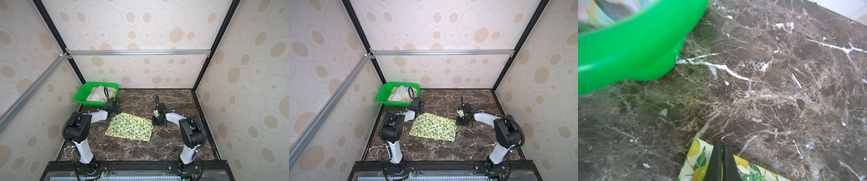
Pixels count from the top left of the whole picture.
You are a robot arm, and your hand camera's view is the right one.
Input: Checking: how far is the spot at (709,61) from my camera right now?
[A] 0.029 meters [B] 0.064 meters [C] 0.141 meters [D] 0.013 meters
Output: C
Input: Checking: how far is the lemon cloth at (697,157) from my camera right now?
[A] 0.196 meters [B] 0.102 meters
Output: B
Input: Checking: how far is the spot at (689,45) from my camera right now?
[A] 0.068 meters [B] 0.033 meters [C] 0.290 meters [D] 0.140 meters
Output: D
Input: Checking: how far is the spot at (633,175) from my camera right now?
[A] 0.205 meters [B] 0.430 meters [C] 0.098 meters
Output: C
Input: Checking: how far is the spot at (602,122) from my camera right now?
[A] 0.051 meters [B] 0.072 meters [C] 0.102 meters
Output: C
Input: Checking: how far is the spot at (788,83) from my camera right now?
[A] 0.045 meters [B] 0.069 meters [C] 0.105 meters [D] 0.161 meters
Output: D
